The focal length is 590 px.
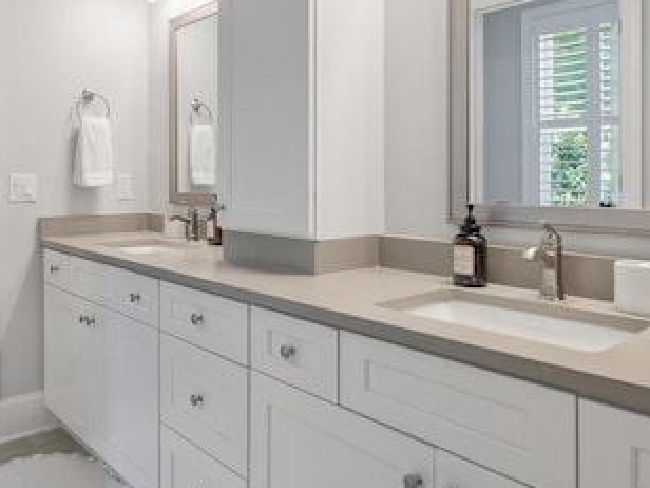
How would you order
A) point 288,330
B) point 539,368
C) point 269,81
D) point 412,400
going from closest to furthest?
1. point 539,368
2. point 412,400
3. point 288,330
4. point 269,81

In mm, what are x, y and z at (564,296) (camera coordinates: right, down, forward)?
(546, 112, 1513)

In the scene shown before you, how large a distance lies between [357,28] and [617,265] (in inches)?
37.4

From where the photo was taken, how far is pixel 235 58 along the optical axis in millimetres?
1910

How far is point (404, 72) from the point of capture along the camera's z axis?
1.83 metres

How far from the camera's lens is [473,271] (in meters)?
1.62

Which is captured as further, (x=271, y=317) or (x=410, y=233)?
(x=410, y=233)

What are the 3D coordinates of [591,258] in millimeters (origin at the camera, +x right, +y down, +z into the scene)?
(604, 23, 1496)

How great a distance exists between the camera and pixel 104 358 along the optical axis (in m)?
2.16

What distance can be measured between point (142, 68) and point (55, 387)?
62.9 inches

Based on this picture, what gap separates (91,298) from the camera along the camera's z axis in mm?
2221

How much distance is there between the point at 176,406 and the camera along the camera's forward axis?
181cm

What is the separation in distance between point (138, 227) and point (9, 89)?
3.04 ft

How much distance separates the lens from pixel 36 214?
2.60 metres

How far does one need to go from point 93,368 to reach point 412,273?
4.16ft

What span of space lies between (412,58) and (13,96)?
1784 mm

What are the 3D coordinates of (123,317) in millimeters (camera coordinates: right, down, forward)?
(-706, 253, 2023)

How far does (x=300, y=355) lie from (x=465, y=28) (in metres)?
1.00

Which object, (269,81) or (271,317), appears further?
(269,81)

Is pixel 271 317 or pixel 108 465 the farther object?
pixel 108 465

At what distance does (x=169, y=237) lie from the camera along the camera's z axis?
2.75 metres

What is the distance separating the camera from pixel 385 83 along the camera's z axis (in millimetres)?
1880

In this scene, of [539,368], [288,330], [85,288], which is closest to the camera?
[539,368]
